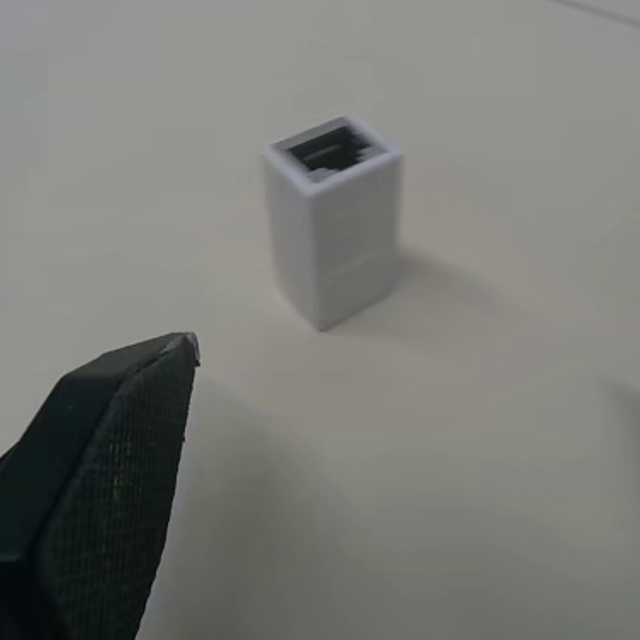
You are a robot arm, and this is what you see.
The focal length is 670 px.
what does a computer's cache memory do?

It keeps frequently used data close to the processor so it can be reached faster.

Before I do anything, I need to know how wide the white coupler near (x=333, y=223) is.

24 mm

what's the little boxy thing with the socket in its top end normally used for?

Joining two network cables.

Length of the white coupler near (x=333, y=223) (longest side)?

39 mm

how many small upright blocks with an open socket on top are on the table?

Just one.

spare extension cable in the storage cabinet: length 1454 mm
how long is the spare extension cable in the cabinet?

1454 mm.

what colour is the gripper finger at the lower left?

The gripper finger is black.

